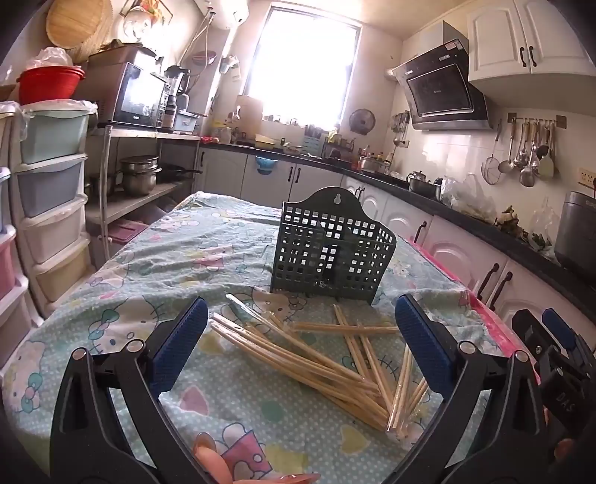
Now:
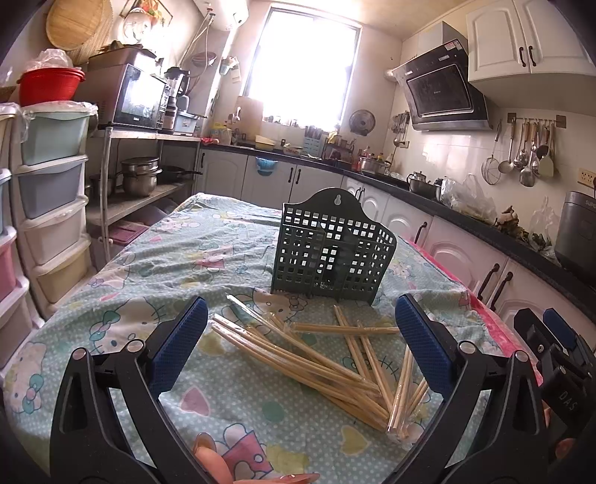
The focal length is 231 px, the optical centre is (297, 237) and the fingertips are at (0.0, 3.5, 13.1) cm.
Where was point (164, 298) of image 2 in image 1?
[163, 296]
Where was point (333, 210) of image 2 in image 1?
[333, 209]
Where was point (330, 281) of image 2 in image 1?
[329, 280]
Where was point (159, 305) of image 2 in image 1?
[158, 304]
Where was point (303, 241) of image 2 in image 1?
[302, 240]
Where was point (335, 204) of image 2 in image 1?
[335, 203]
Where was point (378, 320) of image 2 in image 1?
[378, 320]
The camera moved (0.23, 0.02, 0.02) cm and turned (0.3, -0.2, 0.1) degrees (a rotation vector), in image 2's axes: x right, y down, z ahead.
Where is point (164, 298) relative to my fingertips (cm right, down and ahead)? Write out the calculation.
Match in image 1: (163, 296)
Lens distortion: too large to triangulate
Depth ≈ 23.8 cm
Right of the camera ≈ -16.1 cm
Down from the camera ≈ 7.3 cm
From the fingertips = (right, down, depth) − fingertips = (-16.1, 7.3, 23.8) − (0.0, 3.5, 13.1) = (-16.1, 3.8, 10.7) cm
Would the fingertips close on that exact spot? no
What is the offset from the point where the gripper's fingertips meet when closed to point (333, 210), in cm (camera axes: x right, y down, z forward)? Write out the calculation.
Match in image 1: (333, 209)
Lens distortion: small
With the camera's turn undone = (333, 209) rotated by (-0.3, 0.2, -0.1) degrees = (334, 210)
Shift in x = 334 − 333 = 1 px, too small to triangulate
Depth ≈ 37.7 cm
Right of the camera ≈ 6.1 cm
Down from the camera ≈ -4.5 cm
From the fingertips = (right, down, depth) − fingertips = (6.1, -4.5, 37.7) − (0.0, 3.5, 13.1) = (6.1, -8.0, 24.6) cm
Would the fingertips close on that exact spot? no
